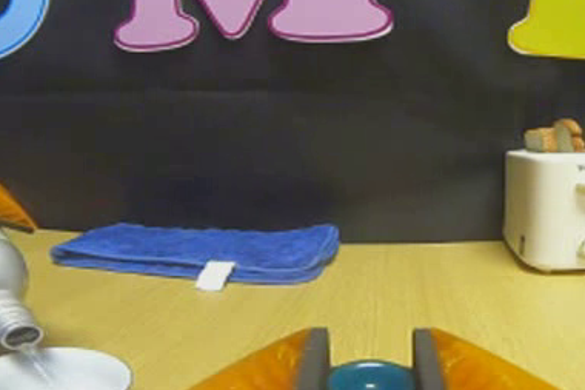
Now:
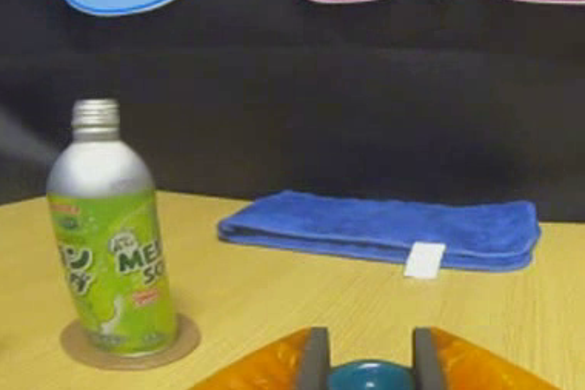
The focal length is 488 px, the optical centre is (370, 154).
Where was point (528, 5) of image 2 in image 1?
[310, 45]
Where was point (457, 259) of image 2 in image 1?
[245, 274]
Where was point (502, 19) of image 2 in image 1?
[290, 58]
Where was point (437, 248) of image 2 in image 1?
[228, 266]
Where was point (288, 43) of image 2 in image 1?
[108, 89]
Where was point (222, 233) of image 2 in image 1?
[55, 257]
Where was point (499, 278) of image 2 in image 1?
[280, 290]
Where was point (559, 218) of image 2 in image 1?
[365, 239]
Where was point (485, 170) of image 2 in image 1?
[285, 196]
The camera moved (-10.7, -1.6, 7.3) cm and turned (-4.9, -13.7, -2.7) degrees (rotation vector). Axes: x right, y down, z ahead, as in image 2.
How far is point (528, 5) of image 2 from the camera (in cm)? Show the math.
In image 1: (310, 45)
Lens distortion: too large to triangulate
Depth by eye ≈ 53.2 cm
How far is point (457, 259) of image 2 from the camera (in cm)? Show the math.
In image 1: (245, 274)
Lens distortion: too large to triangulate
Depth by eye ≈ 48.2 cm
